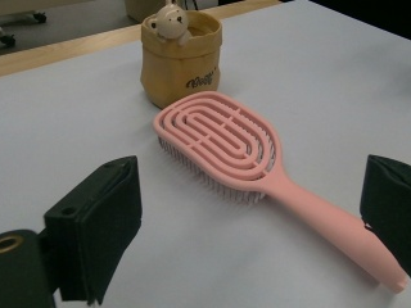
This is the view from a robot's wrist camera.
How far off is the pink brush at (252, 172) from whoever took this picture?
20.9 cm.
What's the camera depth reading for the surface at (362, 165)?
25.7 cm.
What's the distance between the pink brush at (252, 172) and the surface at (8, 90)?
27.8 cm.
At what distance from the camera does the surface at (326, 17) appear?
53.9 cm.
